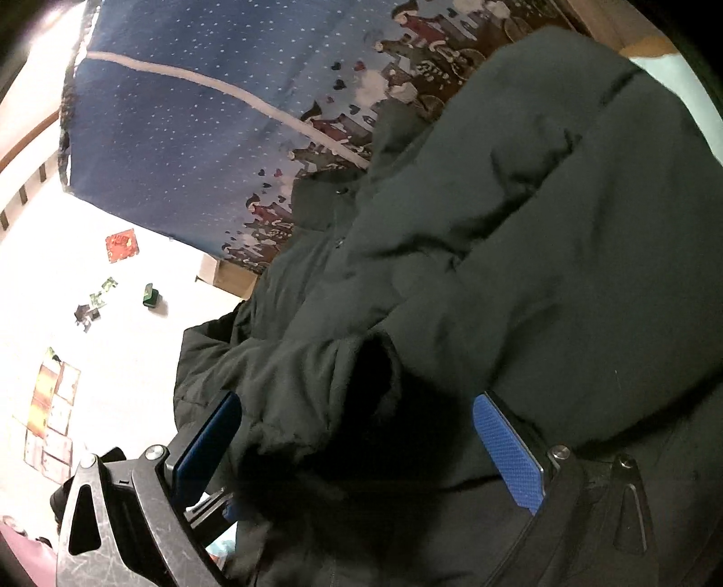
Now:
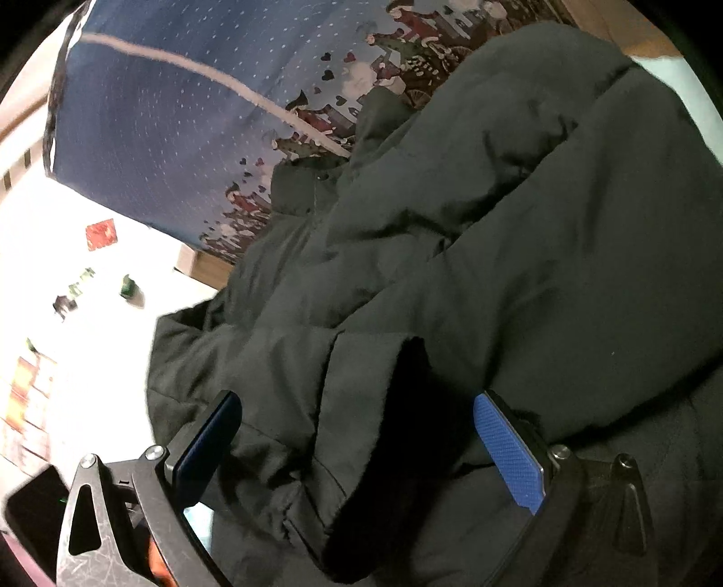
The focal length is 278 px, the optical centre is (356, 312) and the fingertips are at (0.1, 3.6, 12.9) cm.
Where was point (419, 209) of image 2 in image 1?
[430, 228]
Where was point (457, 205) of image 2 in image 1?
[466, 223]
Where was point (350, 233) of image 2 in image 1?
[368, 252]
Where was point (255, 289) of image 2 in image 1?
[280, 302]
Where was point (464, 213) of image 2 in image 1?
[472, 231]
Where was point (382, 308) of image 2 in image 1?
[395, 323]
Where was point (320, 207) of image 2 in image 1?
[340, 221]
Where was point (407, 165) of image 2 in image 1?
[421, 182]
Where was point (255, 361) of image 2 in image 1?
[274, 367]
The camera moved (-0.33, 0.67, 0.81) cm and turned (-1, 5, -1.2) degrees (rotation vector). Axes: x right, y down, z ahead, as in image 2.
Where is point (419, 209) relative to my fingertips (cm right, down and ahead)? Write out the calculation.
In image 1: (430, 228)
Lens distortion: too large to triangulate
Depth ≈ 12.8 cm
Right of the camera ≈ 3.1 cm
Down from the camera ≈ -5.1 cm
Offset = (right, down, depth) − fingertips = (3.1, -5.1, 12.8) − (0.1, 3.6, 12.9) = (3.0, -8.7, -0.1) cm
Between the fingers? no
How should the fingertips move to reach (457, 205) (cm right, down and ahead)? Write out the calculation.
In image 1: (466, 223)
Lens distortion: too large to triangulate
Depth ≈ 11.4 cm
Right of the camera ≈ 4.6 cm
Down from the camera ≈ -4.9 cm
Offset = (right, down, depth) − fingertips = (4.6, -4.9, 11.4) − (0.1, 3.6, 12.9) = (4.5, -8.5, -1.5) cm
Between the fingers? no
